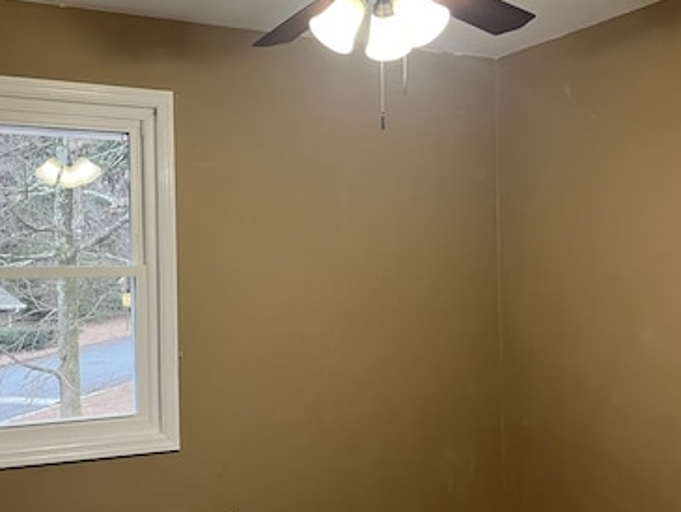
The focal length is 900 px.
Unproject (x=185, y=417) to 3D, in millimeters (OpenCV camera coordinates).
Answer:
(-634, 660, 3621)

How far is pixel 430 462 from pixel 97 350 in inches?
64.9

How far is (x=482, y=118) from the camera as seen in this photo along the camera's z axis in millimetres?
4439

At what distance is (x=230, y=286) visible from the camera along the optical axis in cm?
374

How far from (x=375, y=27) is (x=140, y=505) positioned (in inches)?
84.5

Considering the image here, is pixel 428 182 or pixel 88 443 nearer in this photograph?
pixel 88 443

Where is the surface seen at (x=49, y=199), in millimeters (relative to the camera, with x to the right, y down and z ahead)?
(-1147, -225, 3463)

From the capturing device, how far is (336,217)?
158 inches

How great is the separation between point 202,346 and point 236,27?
135cm

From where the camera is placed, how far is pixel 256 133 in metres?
3.82

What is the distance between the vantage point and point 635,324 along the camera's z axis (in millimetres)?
3772

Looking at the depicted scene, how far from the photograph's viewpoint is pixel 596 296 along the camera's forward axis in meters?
3.94

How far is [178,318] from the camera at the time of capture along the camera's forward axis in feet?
11.9

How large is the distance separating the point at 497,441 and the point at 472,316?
2.05 ft

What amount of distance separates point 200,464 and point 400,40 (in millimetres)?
2054

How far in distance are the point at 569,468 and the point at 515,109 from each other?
1.68 m

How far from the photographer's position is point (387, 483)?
13.4ft

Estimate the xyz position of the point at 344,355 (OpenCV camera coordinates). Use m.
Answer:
(0.01, 0.45, 4.00)

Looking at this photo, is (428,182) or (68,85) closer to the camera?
(68,85)

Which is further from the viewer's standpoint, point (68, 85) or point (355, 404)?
point (355, 404)

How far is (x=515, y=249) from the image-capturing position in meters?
4.36
